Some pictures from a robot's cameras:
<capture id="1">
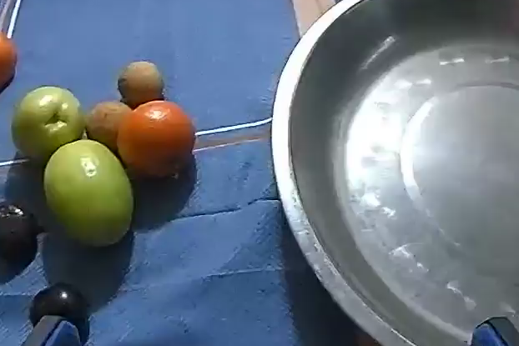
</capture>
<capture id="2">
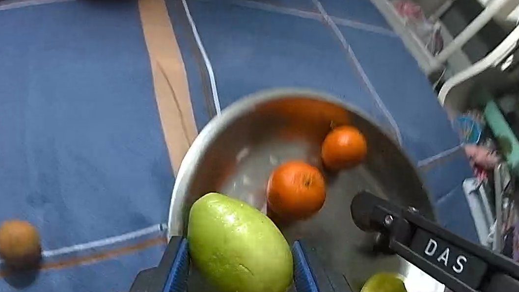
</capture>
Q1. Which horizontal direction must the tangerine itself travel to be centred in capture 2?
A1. Left.

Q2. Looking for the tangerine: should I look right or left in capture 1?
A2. Left.

